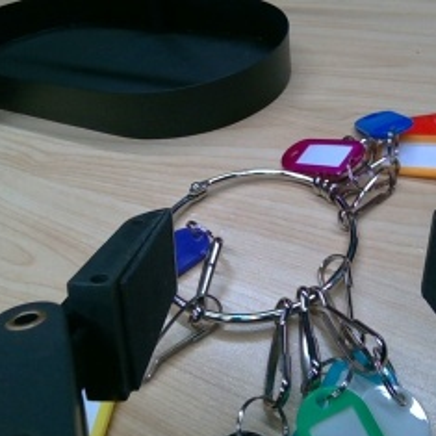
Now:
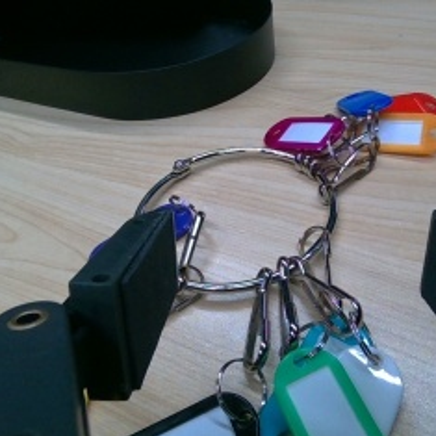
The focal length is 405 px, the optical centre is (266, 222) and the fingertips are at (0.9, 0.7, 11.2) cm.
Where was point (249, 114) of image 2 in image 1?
[266, 133]
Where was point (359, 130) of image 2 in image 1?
[378, 153]
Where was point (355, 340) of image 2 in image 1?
[379, 378]
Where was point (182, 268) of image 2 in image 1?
[200, 297]
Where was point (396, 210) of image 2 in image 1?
[417, 237]
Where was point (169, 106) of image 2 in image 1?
[186, 125]
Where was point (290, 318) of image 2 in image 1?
[311, 353]
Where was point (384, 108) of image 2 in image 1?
[405, 130]
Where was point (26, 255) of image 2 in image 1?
[42, 278]
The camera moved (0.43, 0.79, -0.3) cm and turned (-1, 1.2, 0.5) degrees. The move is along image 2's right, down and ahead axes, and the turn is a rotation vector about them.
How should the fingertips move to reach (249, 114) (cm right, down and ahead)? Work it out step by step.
Same point in image 1: (266, 133)
Lens distortion: small
With the camera's turn undone = (266, 133) rotated by (1, -1.2, -0.5) degrees = (257, 126)
Disparity in y = 126 - 114 = 12 px
Pixels from centre = 126 - 222 = -96 px
Depth = (focal length * move down - pixels from centre * move ahead) / disparity = (405 * 0.79 - (-96) * (-0.3)) / 12 = (319.95 - 28.8) / 12 = 291.15 / 12 = 24.3 cm
Right of the camera = (x - centre x) * depth / focal length = (249 - 266) * 24.3 / 405 = -1.0 cm
Down from the camera = (y - centre y) * depth / focal length = (114 - 222) * 24.3 / 405 = -6.5 cm
Offset = (right, down, depth) - fingertips = (-1.0, -6.5, 24.3) - (0.9, 0.7, 11.2) = (-1.9, -7.2, 13.1) cm
If I closed now, would that point be between the fingertips? no
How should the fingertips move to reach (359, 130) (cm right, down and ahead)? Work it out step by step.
Same point in image 1: (378, 153)
Lens distortion: small
With the camera's turn undone = (378, 153) rotated by (1, -1.2, -0.5) degrees = (369, 145)
Disparity in y = 145 - 130 = 15 px
Pixels from centre = 145 - 222 = -77 px
Depth = (focal length * move down - pixels from centre * move ahead) / disparity = (405 * 0.79 - (-77) * (-0.3)) / 15 = (319.95 - 23.1) / 15 = 296.85 / 15 = 19.8 cm
Right of the camera = (x - centre x) * depth / focal length = (359 - 266) * 19.8 / 405 = 4.5 cm
Down from the camera = (y - centre y) * depth / focal length = (130 - 222) * 19.8 / 405 = -4.5 cm
Offset = (right, down, depth) - fingertips = (4.5, -4.5, 19.8) - (0.9, 0.7, 11.2) = (3.6, -5.2, 8.6) cm
If I closed now, would that point be between the fingertips? no
